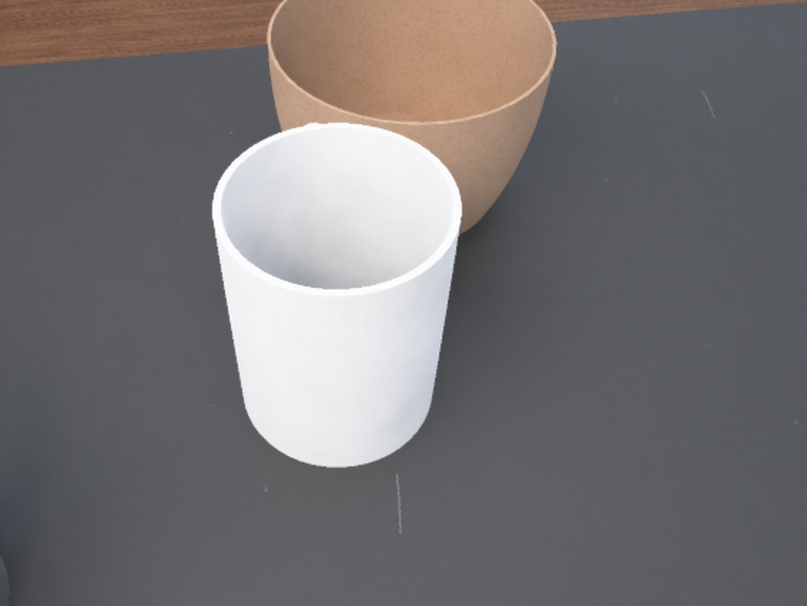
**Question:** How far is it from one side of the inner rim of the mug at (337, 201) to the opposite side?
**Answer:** 7.0 centimetres.

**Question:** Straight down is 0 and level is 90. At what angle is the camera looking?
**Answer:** 40°.

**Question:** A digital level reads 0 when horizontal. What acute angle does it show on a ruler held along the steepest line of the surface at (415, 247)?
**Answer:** 89°.

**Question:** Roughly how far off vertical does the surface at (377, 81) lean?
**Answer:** 16°.

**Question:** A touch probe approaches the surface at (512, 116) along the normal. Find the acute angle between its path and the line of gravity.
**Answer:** 89°.

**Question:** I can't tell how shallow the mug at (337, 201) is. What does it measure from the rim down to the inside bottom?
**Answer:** 9.1 centimetres.

